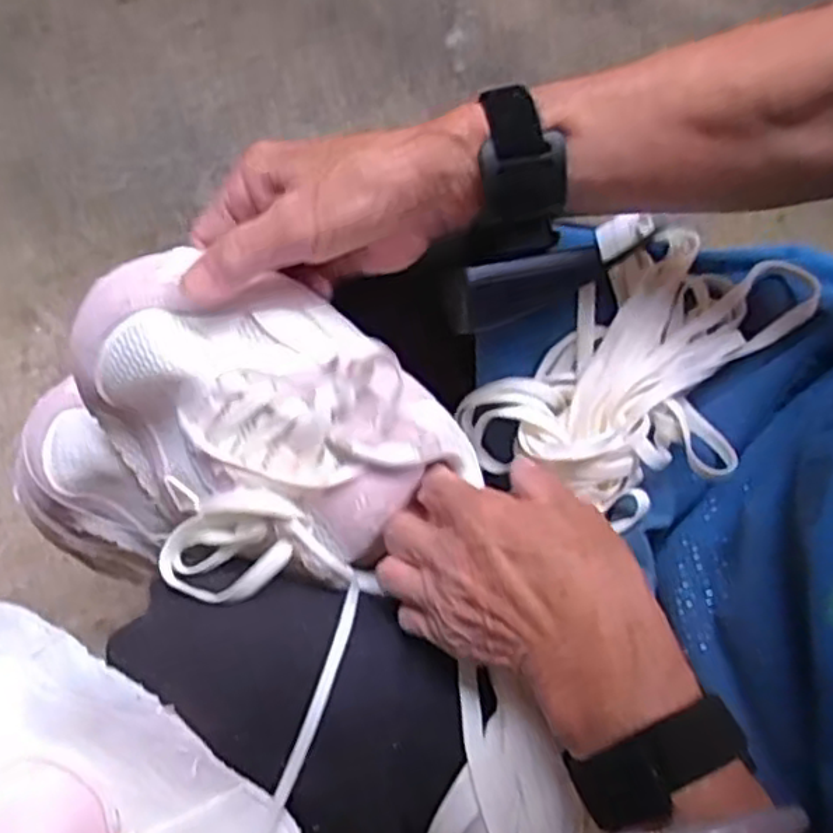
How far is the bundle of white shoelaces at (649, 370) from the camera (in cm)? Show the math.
Endpoints: (758, 262), (619, 531)
True size ~ 15.8 cm
Size in pixels = sqrt((758 - 619)**2 + (531 - 262)**2) = 303 px
Focal length ~ 820 px
Distance from the camera = focal length * true size / size in pixels = 820 * 15.8 / 303 = 42.8 cm
